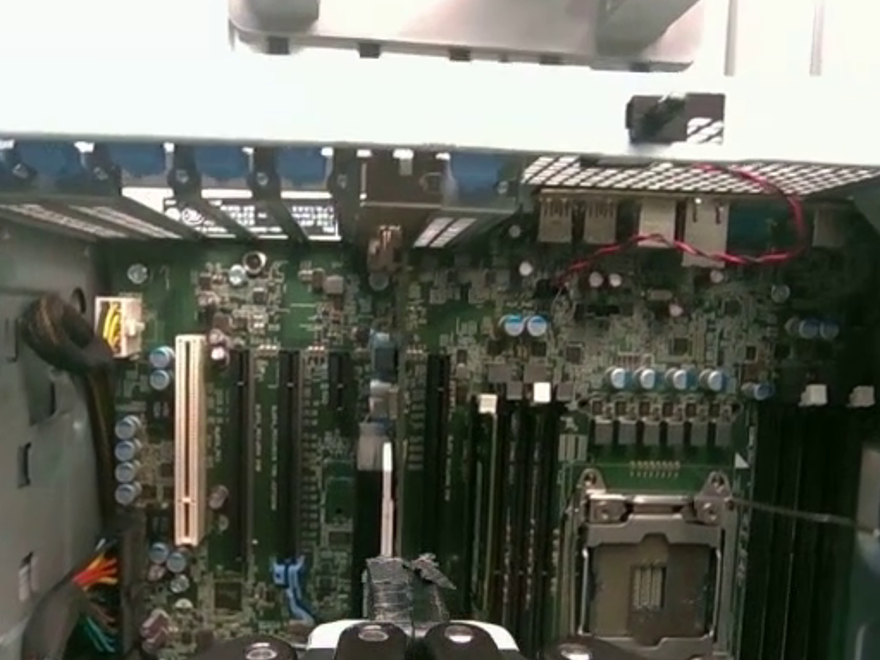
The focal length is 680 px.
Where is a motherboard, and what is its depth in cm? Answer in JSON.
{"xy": [532, 423], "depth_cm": 28.2}
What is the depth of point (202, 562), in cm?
29.0
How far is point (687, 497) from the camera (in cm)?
29.0
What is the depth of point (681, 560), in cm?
29.2
